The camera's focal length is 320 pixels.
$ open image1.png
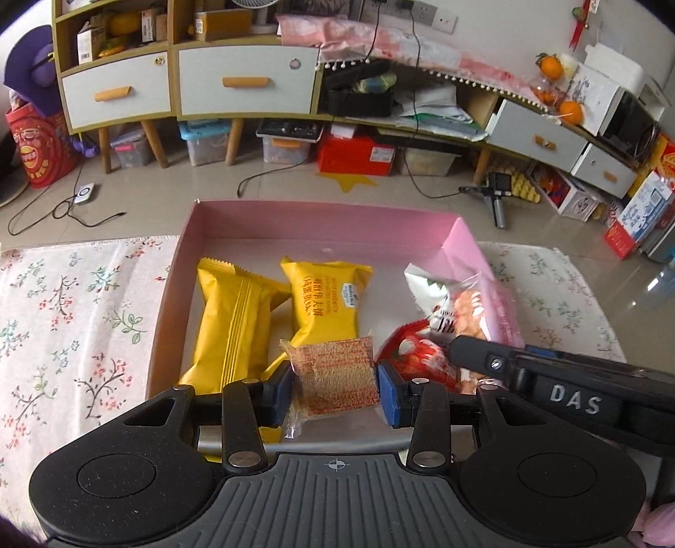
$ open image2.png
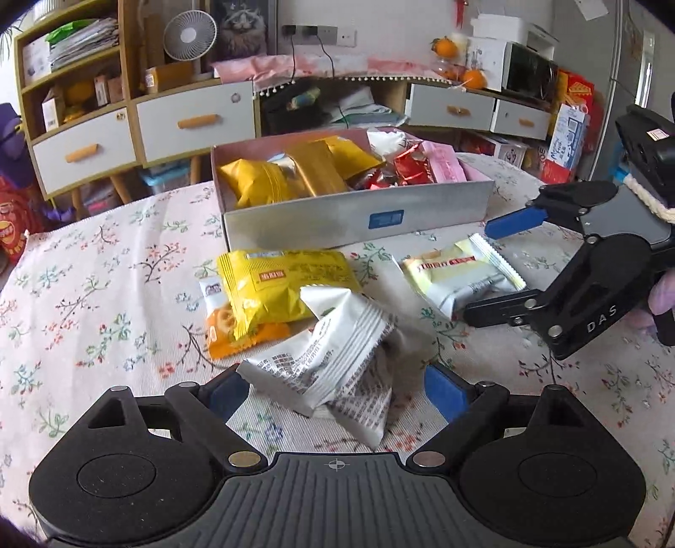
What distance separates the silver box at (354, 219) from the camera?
approx. 9.3 inches
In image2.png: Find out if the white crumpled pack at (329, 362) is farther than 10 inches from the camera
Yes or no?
no
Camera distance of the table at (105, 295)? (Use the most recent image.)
approx. 8.1 inches
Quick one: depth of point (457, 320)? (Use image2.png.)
approx. 7.6 inches
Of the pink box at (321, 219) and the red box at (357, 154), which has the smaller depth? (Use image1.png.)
the pink box
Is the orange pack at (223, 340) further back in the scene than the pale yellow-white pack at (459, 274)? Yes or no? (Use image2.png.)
no
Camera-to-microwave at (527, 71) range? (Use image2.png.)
approx. 40.2 inches
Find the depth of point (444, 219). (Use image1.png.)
approx. 11.5 inches
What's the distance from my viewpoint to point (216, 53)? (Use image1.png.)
approx. 22.5 inches
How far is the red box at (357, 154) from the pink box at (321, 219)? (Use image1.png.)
approx. 28.2 inches
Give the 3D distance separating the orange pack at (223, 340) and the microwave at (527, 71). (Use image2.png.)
approx. 66.2 inches
